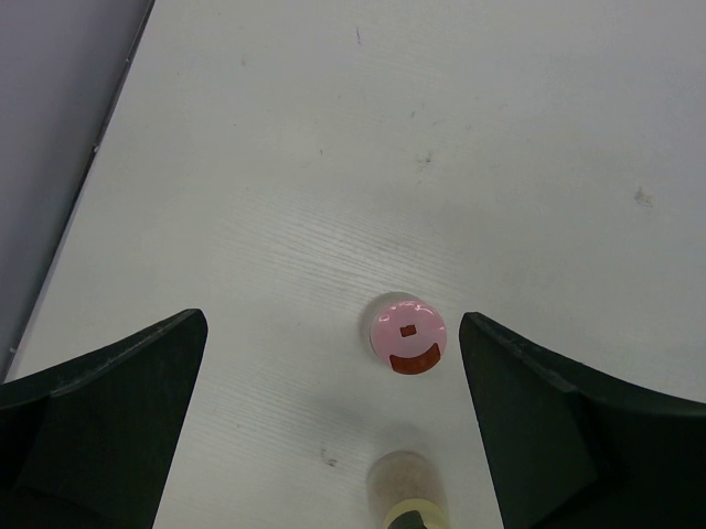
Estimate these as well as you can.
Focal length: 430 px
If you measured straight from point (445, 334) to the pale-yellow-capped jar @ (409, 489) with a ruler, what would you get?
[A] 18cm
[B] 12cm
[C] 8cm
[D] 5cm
[B]
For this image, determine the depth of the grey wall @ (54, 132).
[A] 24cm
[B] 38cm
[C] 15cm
[B]
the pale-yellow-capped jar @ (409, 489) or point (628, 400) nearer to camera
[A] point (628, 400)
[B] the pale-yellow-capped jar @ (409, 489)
[A]
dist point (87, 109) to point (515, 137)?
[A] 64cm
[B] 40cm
[B]
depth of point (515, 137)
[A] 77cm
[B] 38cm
[B]
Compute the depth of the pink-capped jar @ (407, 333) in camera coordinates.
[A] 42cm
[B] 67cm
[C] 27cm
[C]
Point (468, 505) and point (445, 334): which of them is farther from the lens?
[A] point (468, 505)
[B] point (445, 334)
[A]
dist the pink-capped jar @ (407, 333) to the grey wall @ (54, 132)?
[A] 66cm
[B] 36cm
[B]
